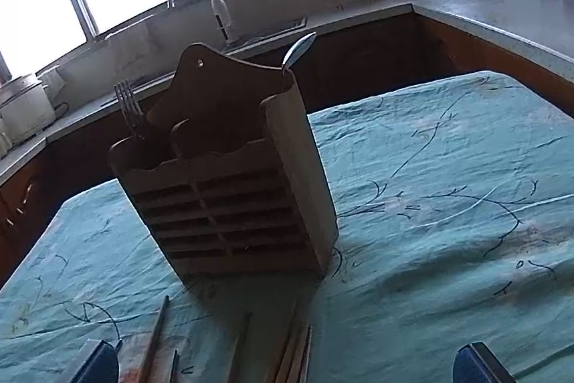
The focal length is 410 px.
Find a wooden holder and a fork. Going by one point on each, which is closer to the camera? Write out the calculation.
Wooden holder: pixel (224, 178), depth ≈ 28.3 cm
Fork: pixel (127, 102), depth ≈ 32.8 cm
Comparison: 28.3 < 32.8
Closer: wooden holder
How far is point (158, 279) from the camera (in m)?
0.38
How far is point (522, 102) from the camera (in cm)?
43.5
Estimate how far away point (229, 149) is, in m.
0.29
